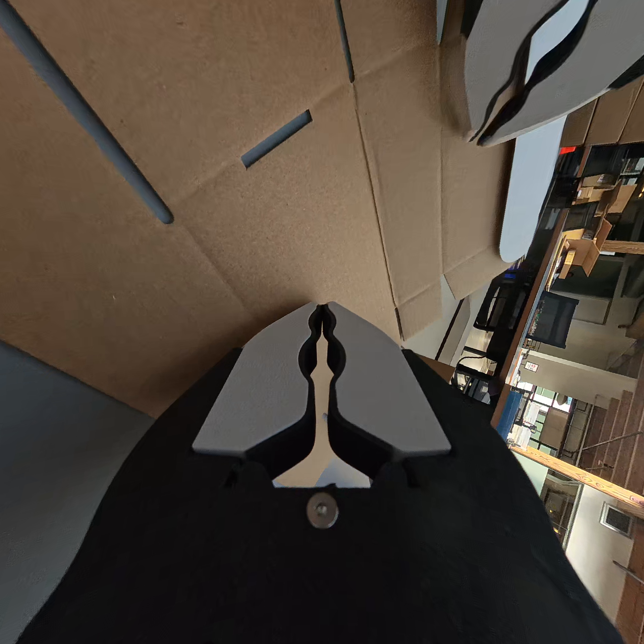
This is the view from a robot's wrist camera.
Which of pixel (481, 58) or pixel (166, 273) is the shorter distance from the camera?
pixel (166, 273)
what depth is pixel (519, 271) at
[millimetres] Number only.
1763
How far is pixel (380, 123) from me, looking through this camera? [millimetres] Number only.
138
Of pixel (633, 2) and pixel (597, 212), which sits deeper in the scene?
pixel (597, 212)
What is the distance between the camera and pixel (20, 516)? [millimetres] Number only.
75
